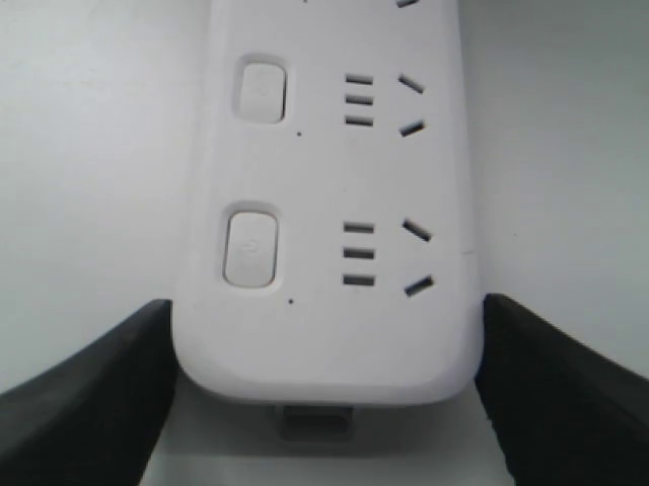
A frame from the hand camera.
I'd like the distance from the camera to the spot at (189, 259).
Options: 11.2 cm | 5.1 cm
11.2 cm
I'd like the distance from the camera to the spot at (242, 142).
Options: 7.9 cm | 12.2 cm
12.2 cm
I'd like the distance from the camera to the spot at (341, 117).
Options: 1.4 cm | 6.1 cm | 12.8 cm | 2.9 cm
12.8 cm
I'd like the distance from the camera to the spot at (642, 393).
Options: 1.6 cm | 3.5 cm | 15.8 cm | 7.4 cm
7.4 cm
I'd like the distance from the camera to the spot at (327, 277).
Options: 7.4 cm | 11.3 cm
11.3 cm
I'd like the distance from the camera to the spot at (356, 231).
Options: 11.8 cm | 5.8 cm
11.8 cm
